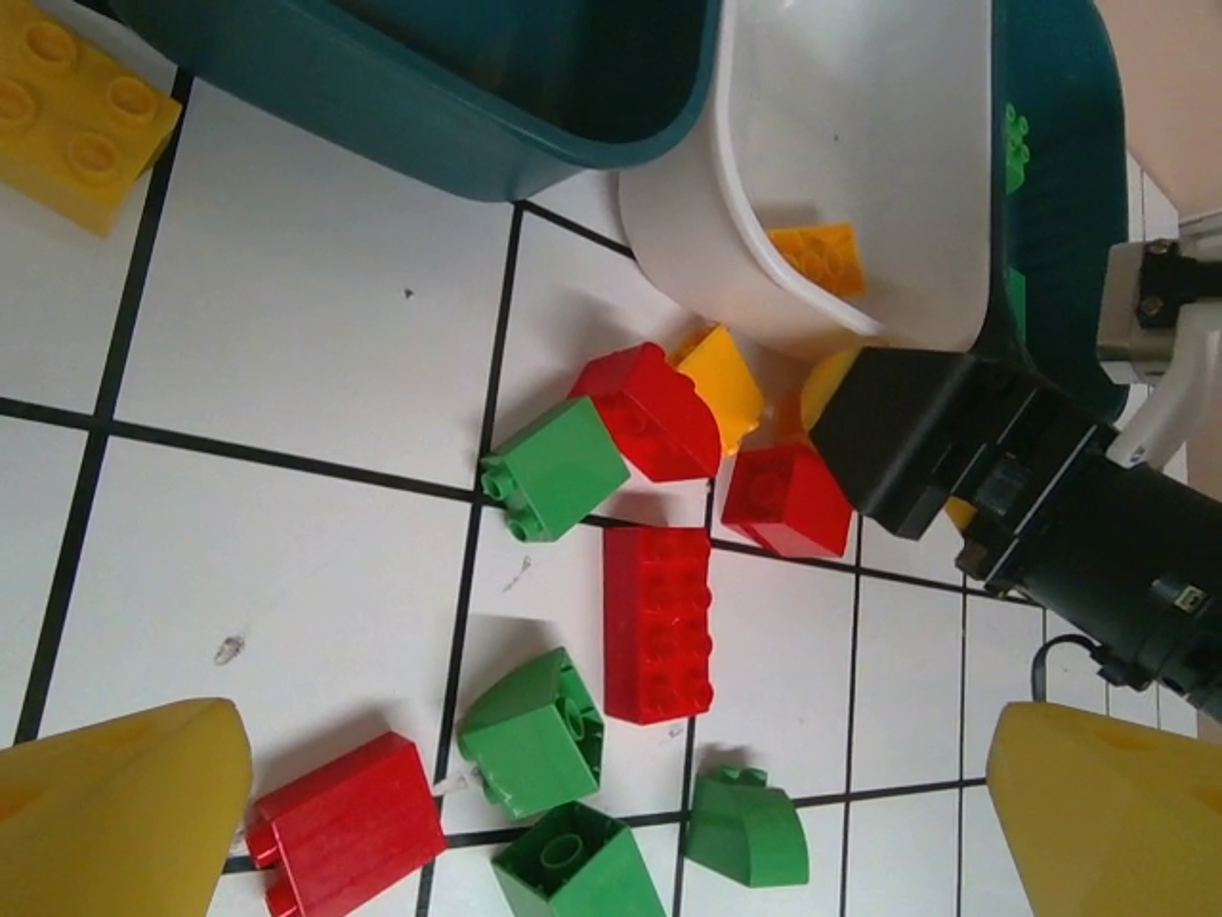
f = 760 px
In a coordinate system for this image where y increases upward, would the green lego at (562, 467) get a lower y value than the red lego at (354, 826)?
Answer:
no
If the red lego at (354, 826) drifted to the left in the image and the green lego at (562, 467) didn't move, would the two get closer horizontally?
Answer:
no
If y counts upward from the bottom of the image, does min(y of the green lego at (562, 467), y of the red lego at (354, 826)) equal the y of the green lego at (562, 467)?
Answer:
no
To reach the red lego at (354, 826) from the image centre, should the gripper move towards or away from the image's left edge?
Answer:
towards
